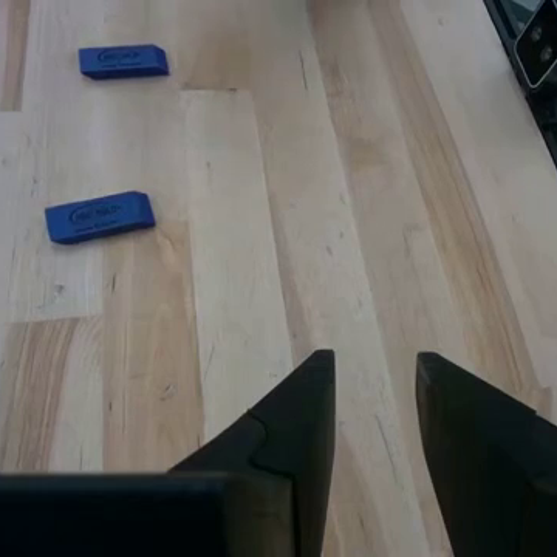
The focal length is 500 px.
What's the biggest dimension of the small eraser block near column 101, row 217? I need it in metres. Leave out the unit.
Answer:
0.048
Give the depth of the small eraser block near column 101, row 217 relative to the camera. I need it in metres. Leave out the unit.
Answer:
0.249
